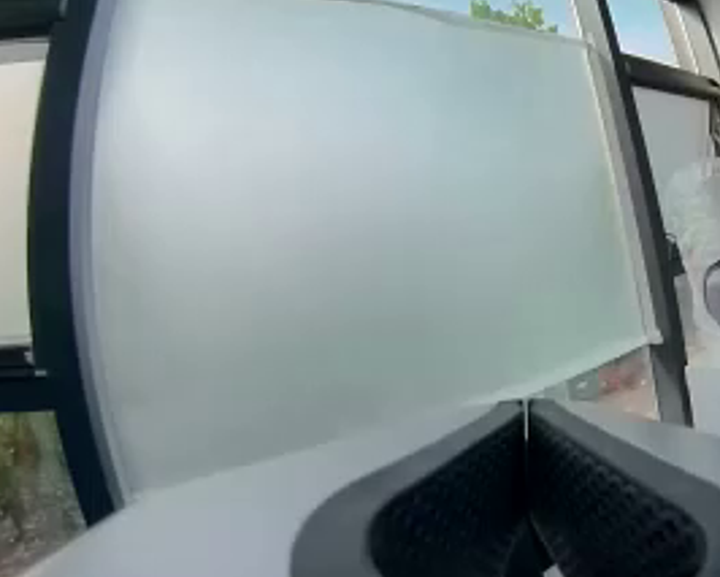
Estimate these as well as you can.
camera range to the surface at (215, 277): 98.0 centimeters
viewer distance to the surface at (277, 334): 100.6 centimeters
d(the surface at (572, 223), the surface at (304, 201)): 84.5 centimeters
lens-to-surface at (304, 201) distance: 102.5 centimeters
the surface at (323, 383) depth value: 102.7 centimeters
